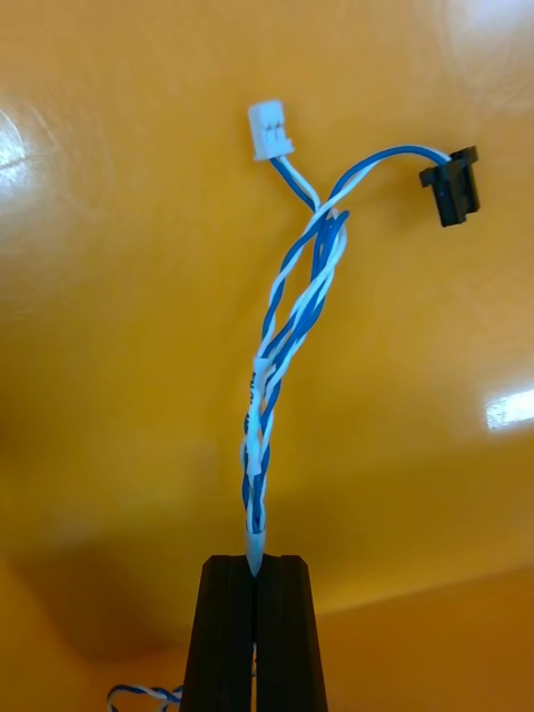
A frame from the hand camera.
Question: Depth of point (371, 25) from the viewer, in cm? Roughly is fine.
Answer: ~7 centimetres.

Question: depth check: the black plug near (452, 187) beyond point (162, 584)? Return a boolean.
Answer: False

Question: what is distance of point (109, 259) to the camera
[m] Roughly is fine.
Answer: ~0.09 metres.

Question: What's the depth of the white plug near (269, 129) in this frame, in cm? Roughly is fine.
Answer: ~7 centimetres.

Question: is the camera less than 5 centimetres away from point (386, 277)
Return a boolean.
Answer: False

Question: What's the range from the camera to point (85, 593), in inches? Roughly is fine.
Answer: ~5 inches.

